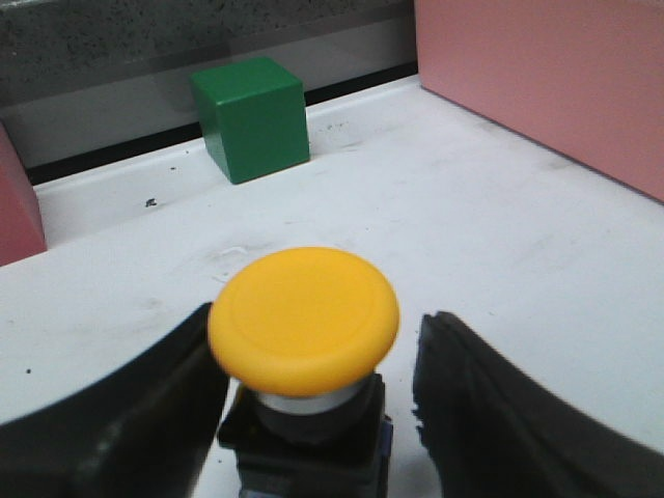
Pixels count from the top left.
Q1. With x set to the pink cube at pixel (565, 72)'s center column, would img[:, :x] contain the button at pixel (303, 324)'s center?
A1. yes

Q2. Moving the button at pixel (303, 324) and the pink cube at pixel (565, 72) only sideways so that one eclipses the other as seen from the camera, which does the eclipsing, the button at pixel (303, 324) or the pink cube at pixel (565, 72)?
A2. the button

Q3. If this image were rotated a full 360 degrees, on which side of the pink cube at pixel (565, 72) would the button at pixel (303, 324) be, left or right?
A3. left

